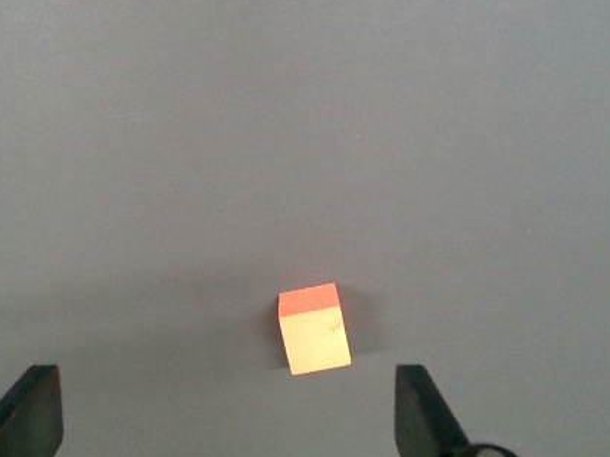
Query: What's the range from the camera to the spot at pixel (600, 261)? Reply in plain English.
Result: In camera coordinates, the spot at pixel (600, 261) has a depth of 0.623 m.
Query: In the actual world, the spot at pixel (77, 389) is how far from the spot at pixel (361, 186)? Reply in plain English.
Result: The actual distance between the spot at pixel (77, 389) and the spot at pixel (361, 186) is close to 0.393 m.
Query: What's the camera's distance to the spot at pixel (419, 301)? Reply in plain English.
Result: The image puts the spot at pixel (419, 301) at a depth of 0.628 m.
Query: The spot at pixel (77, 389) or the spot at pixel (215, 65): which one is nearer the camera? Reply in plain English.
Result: Of the spot at pixel (77, 389) and the spot at pixel (215, 65), the one in front from the camera's view is the spot at pixel (215, 65).
